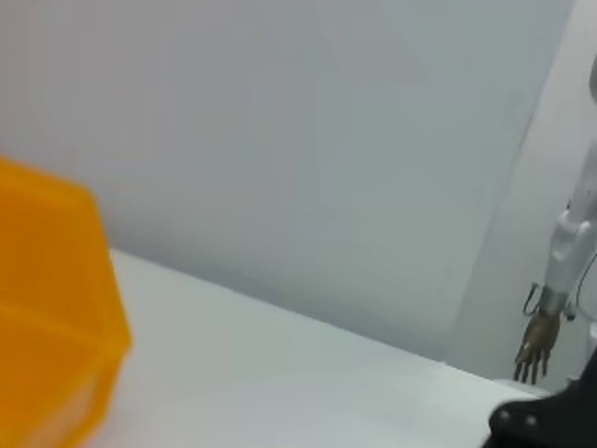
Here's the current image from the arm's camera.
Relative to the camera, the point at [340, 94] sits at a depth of 32.4 in.
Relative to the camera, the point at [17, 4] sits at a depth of 33.8 in.
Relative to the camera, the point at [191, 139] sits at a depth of 33.5 in.
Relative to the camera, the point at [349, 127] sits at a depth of 32.6 in.
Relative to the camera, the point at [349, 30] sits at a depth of 32.0 in.
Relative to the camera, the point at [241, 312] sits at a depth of 30.6 in.
